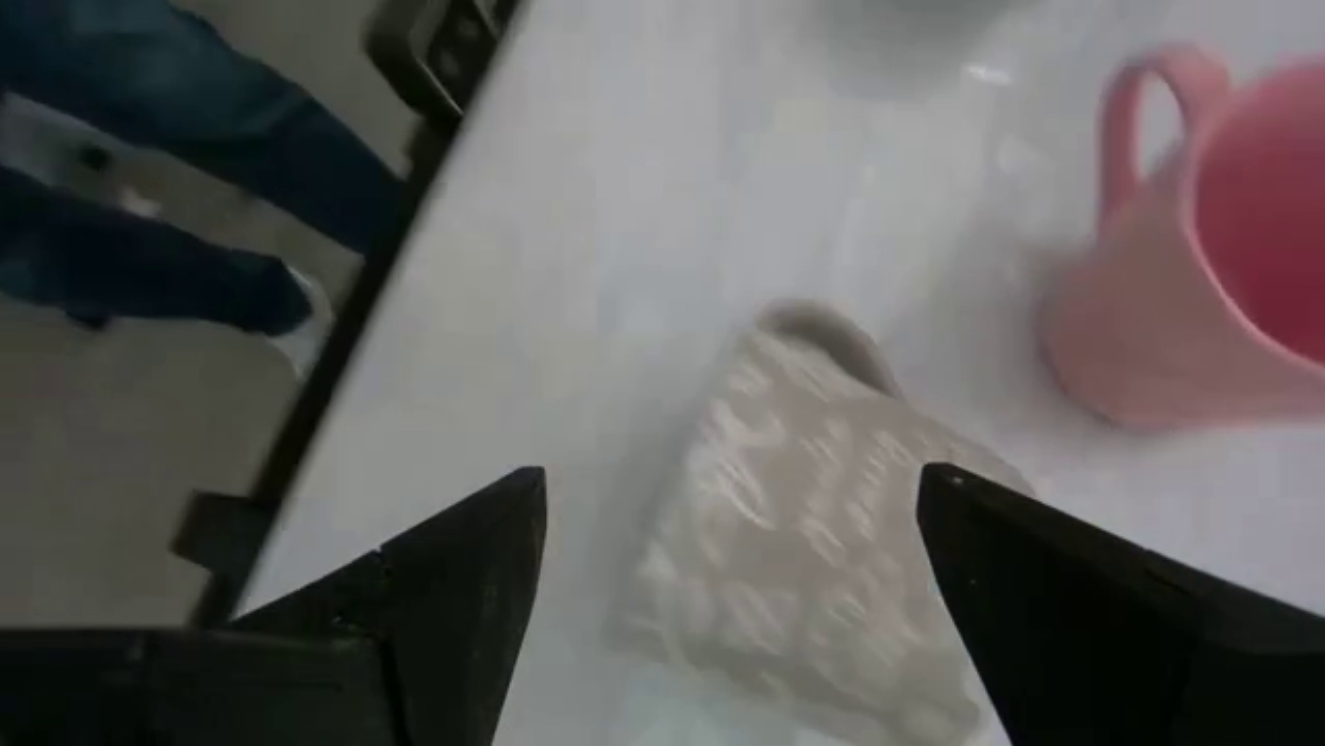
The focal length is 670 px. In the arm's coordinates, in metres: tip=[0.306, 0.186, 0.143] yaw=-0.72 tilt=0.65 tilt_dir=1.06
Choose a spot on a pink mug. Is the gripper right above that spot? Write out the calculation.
Pink mug: at (1185, 311)
Where the gripper would land: (743, 511)
Offset right in the image ≈ 0.111 m
Offset up in the image ≈ 0.049 m
Image right, in the arm's axes = (cos(yaw), sin(yaw)) = (cos(-0.72), sin(-0.72)) = (0.752, -0.659)
Image up, in the arm's axes = (-sin(yaw), cos(yaw)) = (0.659, 0.752)
Move = offset right × image right + offset up × image up = 0.111 × (0.752, -0.659) + 0.049 × (0.659, 0.752) = (0.116, -0.036) m
Target = tip + move = (0.306, 0.186) + (0.116, -0.036) = (0.422, 0.150) m
Distance to move = √(0.116² + (-0.036)²) = 0.121 m
Lined up (within 0.02 m)? 0.121 ≥ 0.02, so no
